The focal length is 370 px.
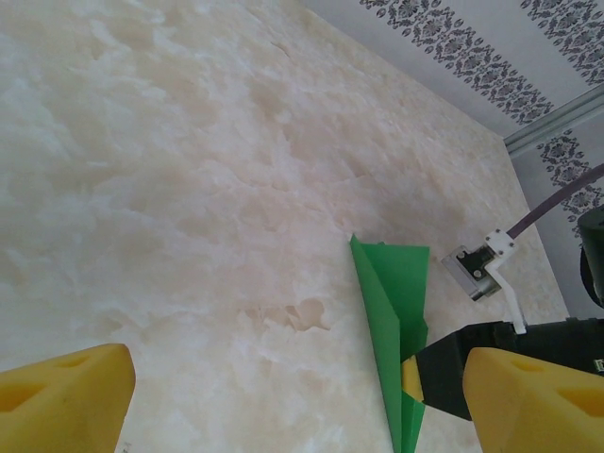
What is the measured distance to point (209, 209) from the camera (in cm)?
28.8

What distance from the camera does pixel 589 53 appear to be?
0.65m

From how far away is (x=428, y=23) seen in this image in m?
0.58

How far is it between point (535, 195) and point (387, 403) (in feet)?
2.28

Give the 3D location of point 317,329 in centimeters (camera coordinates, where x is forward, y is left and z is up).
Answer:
(30.5, -1.8, -8.2)

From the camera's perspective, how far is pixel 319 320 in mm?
310

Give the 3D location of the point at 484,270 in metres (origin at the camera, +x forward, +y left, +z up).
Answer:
(0.281, -0.144, -0.031)

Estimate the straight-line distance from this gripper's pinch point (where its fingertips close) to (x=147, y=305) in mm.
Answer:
169

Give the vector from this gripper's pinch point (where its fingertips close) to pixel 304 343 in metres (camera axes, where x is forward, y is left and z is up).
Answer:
(0.198, -0.006, -0.056)

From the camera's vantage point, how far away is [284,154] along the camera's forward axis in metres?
0.36

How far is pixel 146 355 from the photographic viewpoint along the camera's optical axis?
0.22 meters

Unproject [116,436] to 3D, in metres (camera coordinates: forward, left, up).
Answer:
(0.087, 0.043, -0.049)

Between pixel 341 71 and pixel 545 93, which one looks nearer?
pixel 341 71

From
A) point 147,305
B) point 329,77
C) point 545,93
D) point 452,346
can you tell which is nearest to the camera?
point 147,305

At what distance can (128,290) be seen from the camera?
0.755 feet

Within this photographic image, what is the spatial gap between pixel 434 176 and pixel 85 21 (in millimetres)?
454

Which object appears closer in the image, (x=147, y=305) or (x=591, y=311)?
(x=147, y=305)

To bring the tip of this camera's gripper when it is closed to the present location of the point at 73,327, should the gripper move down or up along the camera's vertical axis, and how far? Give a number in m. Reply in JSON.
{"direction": "down", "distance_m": 0.020}

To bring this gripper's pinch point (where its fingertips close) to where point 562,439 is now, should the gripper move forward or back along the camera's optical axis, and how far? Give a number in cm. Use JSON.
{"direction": "back", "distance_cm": 3.2}

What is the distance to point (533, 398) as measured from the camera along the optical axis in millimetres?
69

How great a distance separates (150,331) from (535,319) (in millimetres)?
565

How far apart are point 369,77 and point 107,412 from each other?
1.793 ft

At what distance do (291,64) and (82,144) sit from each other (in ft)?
0.87

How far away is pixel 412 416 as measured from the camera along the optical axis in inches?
11.91

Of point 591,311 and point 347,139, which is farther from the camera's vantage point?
point 591,311

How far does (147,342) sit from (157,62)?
23.0cm

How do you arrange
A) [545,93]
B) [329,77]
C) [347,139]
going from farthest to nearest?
[545,93] > [329,77] > [347,139]
